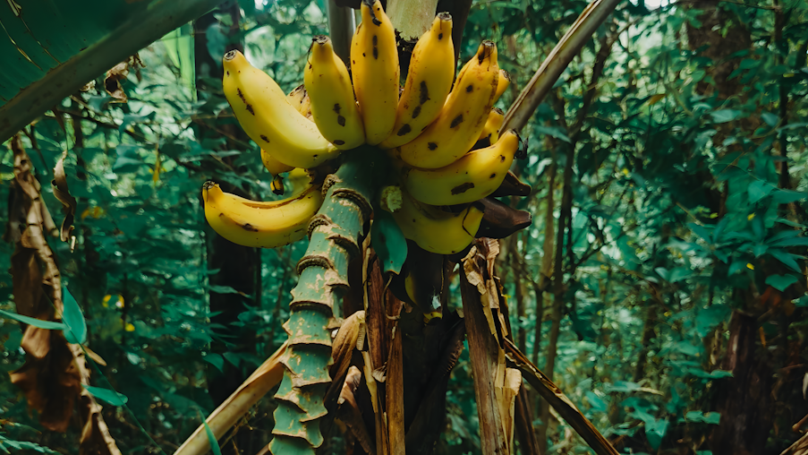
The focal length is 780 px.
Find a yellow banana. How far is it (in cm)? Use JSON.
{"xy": [375, 71], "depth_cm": 58.9}
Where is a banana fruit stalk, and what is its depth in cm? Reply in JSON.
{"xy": [336, 220], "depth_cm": 57.2}
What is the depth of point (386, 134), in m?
0.636
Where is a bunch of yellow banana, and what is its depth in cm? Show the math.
Pixel: (379, 115)
Endpoints: (206, 185), (502, 117)
Size in pixels = √((502 - 206)² + (185 - 117)²) = 304 px
Physical size ≈ 25.0 cm
Distance = focal length × physical size / size in pixels = 780 × 25.0 / 304 = 64.1 cm
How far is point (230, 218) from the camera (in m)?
0.670
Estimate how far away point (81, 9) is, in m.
0.586
